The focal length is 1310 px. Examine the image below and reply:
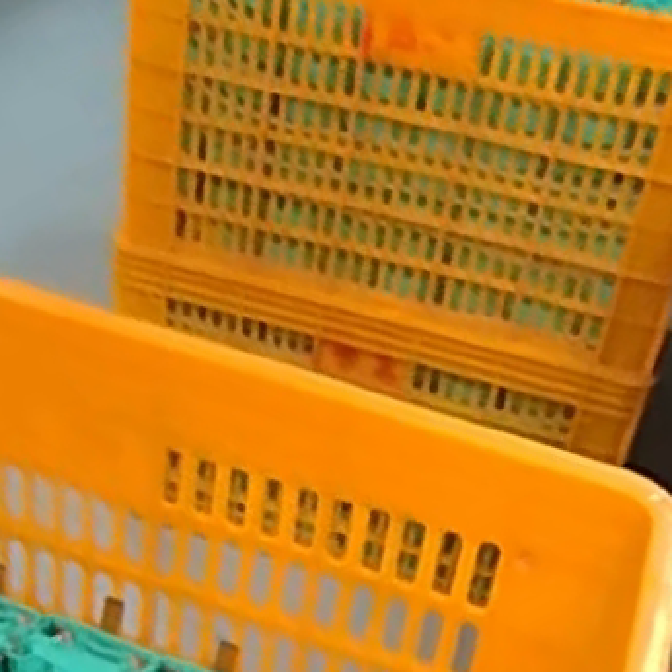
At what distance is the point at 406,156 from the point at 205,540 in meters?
0.78

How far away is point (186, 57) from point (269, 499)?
32.96 inches

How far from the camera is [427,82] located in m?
1.38

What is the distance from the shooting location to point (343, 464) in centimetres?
67.8

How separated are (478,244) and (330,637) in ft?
2.60

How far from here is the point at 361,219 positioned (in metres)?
1.49

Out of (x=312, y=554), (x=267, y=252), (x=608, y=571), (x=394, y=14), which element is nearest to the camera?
(x=608, y=571)

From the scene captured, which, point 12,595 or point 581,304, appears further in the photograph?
point 581,304

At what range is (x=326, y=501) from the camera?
69.4 centimetres

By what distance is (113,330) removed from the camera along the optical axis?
2.203 ft

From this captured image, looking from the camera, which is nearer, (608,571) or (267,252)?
(608,571)

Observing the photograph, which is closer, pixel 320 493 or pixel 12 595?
pixel 320 493

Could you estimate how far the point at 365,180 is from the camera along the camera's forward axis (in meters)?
1.47

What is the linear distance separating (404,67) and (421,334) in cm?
32.5

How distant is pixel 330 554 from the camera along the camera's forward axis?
70.9 centimetres

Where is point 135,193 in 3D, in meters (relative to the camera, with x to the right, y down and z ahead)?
(-0.238, -0.169, 1.552)

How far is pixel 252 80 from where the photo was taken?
1.44 metres

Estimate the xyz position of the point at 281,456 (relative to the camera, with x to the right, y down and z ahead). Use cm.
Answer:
(-2.9, 6.3, 68.9)

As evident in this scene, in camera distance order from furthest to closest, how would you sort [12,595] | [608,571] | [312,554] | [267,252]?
1. [267,252]
2. [12,595]
3. [312,554]
4. [608,571]

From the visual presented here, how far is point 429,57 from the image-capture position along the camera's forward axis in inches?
53.66

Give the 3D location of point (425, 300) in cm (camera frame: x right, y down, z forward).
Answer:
(10.3, -4.0, 151.6)

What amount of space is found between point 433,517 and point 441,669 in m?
0.10

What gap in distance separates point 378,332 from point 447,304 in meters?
0.09
